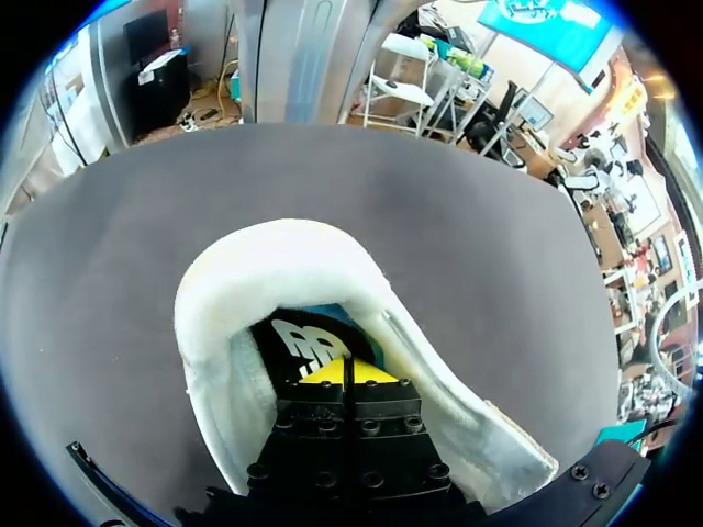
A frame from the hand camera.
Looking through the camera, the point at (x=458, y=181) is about 26.1 cm away.
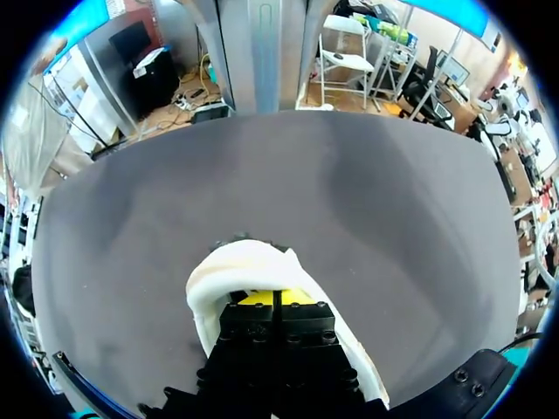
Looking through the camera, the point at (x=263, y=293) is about 9.6 cm away.
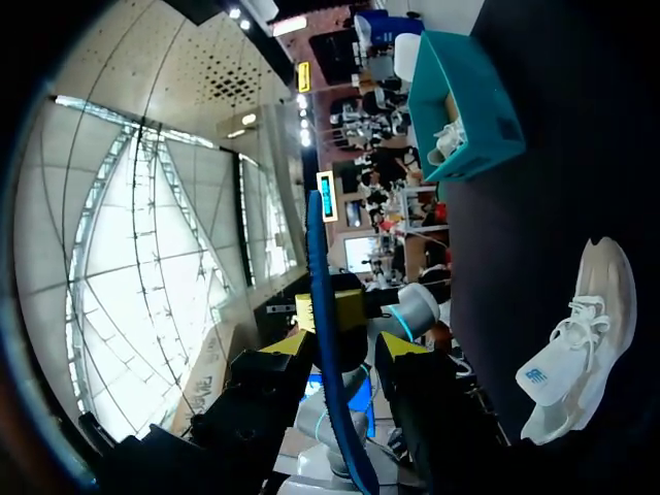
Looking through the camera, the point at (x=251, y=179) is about 546.8 cm away.
